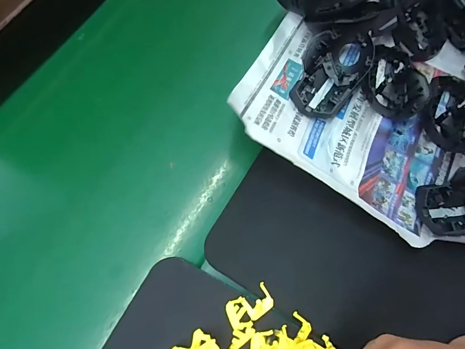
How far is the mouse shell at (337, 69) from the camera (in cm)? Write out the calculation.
Endpoints: (352, 32), (312, 118)
Physical size: about 11.5 cm
Size in pixels = sqrt((352 - 312)^2 + (118 - 32)^2) = 95 px
Focal length: about 300 px
Depth = focal length * physical size / size in pixels = 300 * 11.5 / 95 = 36.3 cm
